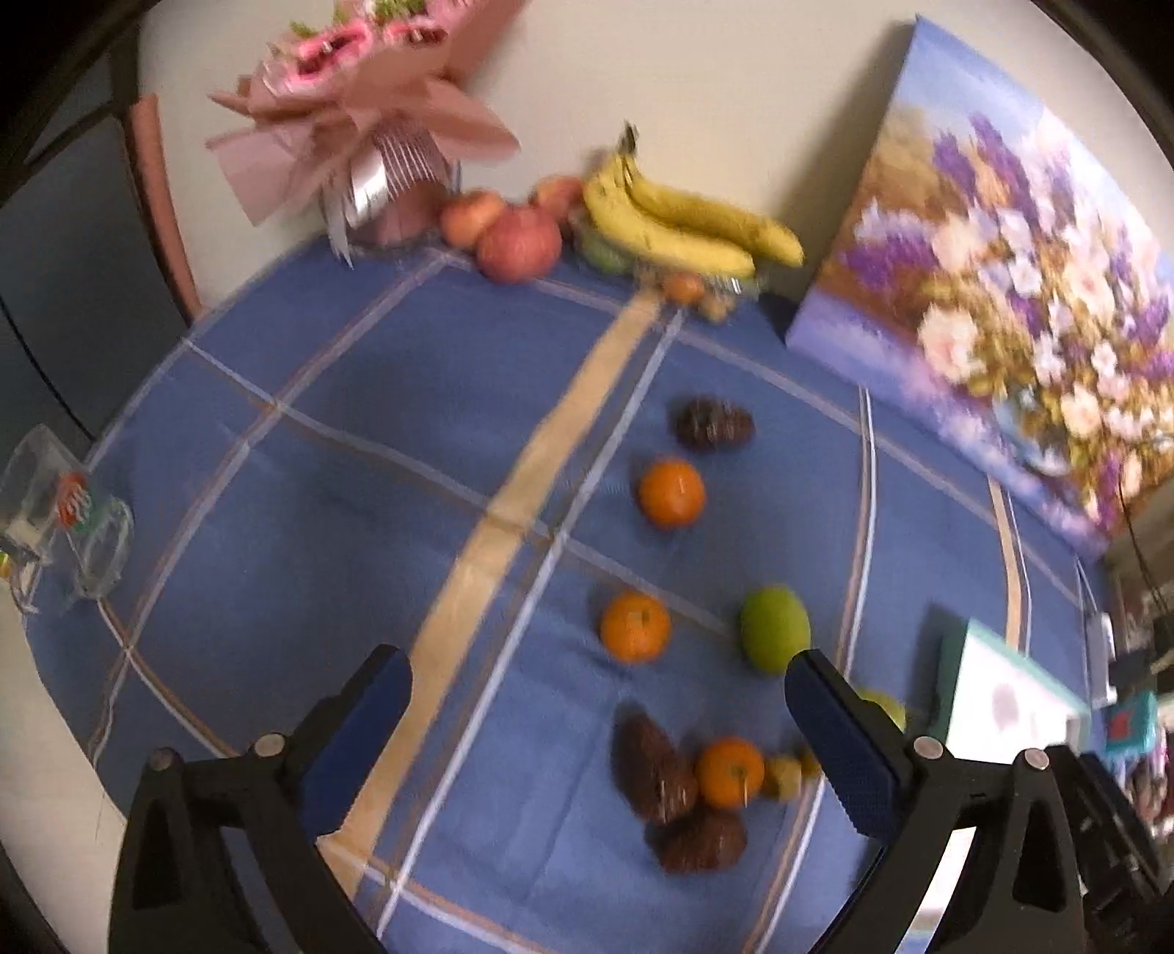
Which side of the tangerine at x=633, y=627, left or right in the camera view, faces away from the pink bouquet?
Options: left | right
right
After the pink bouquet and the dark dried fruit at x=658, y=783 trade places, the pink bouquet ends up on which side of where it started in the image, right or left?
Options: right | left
right
